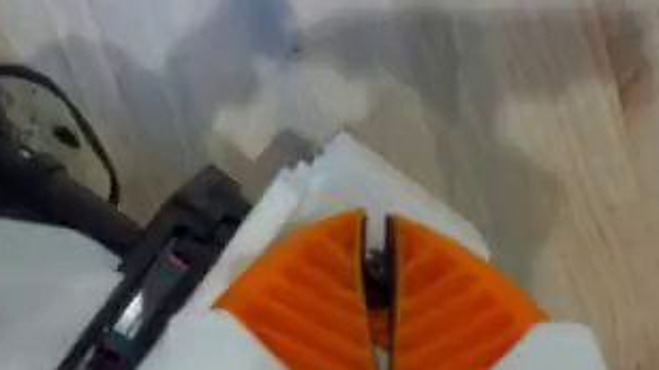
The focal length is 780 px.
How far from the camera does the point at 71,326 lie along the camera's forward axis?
7.46 inches

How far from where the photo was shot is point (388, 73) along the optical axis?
37.5 cm

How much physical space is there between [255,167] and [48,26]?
11.8cm

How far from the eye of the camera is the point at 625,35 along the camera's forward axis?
363mm

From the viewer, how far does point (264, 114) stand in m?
0.383

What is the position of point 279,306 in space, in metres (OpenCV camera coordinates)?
(-0.009, 0.023, 0.148)

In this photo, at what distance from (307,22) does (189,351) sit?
0.260m

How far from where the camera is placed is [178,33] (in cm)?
38.0

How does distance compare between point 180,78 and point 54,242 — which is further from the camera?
point 180,78

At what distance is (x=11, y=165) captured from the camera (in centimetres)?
21.4

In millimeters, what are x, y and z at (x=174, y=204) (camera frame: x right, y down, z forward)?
(-38, 5, 198)

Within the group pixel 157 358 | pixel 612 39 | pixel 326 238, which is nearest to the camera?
pixel 326 238

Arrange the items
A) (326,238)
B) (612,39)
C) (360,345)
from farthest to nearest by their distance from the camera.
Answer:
(612,39)
(326,238)
(360,345)

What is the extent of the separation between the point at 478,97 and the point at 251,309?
25.0cm

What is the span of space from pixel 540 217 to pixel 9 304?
0.272 meters

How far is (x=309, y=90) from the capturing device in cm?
37.9

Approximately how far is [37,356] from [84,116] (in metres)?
0.222

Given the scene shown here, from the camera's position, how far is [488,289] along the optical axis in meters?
0.152

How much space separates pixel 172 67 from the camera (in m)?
0.383

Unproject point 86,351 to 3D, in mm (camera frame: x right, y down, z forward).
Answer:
(-60, 41, 195)

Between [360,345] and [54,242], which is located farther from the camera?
[54,242]

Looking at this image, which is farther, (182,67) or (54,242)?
(182,67)

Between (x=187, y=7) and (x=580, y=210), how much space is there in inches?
8.39
